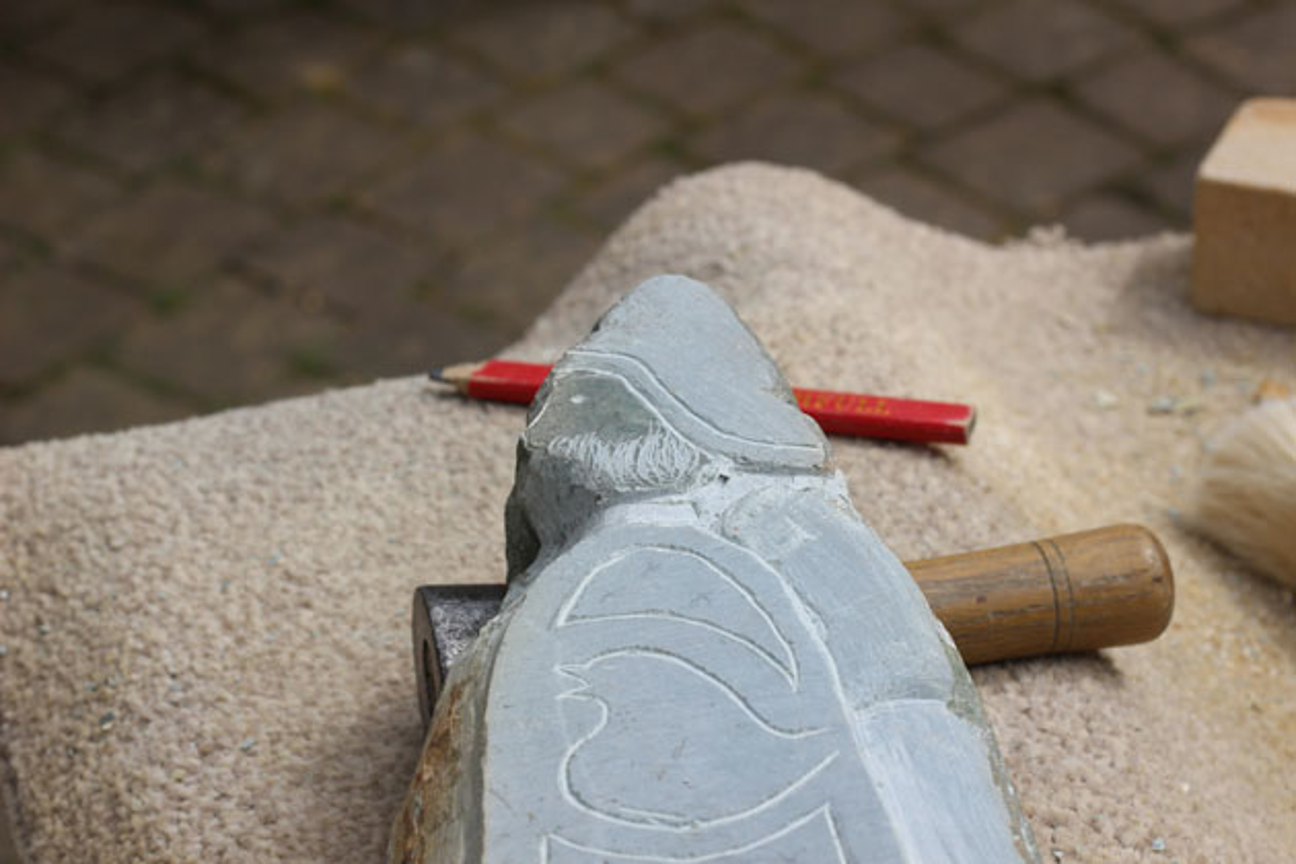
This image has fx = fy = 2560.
How long is the red pencil located at (809, 402)? Reply in plain English.
Answer: That's around 170 mm.
